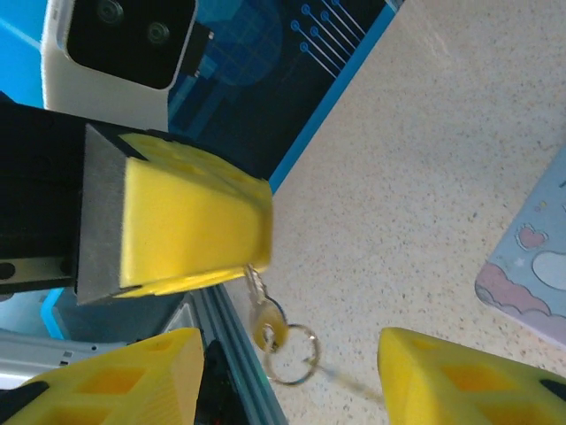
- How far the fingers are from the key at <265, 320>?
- 1.2 cm
